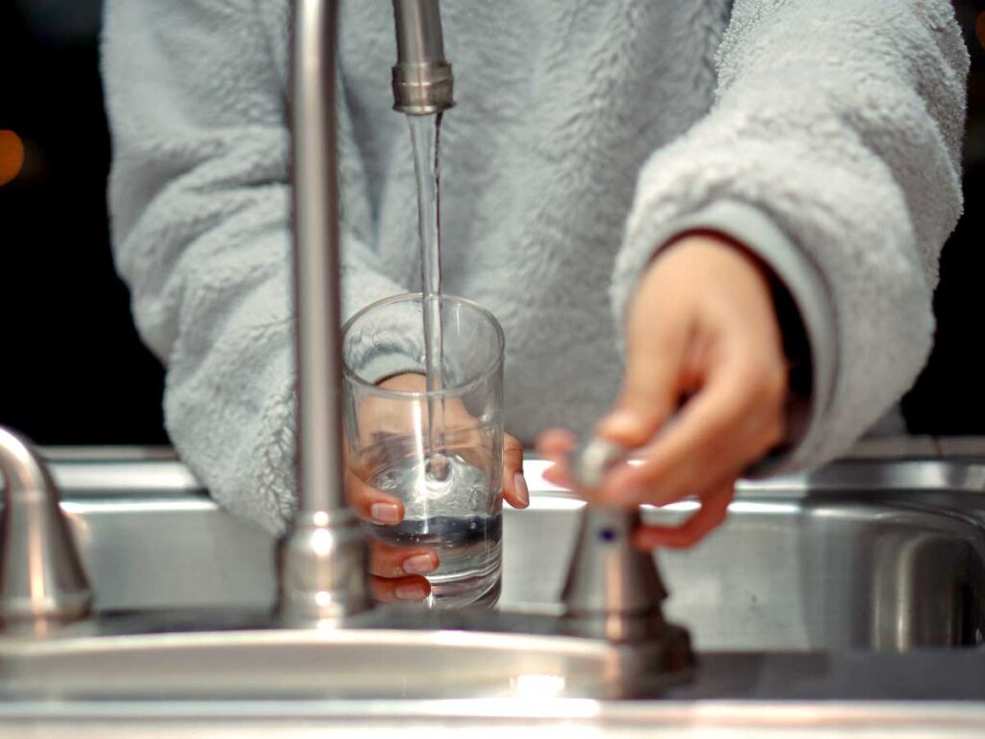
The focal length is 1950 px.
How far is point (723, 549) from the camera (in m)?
1.012
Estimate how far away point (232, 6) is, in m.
1.094
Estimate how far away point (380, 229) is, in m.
1.146
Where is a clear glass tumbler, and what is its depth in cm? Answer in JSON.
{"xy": [432, 439], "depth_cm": 85.2}
